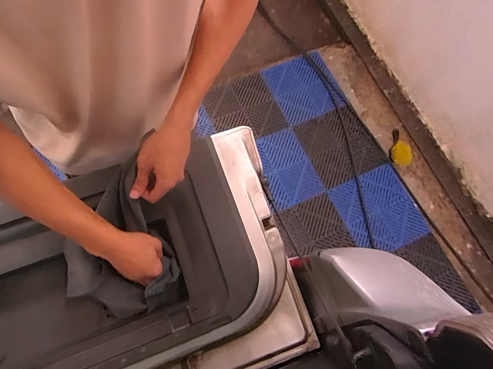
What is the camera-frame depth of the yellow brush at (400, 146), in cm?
154.5
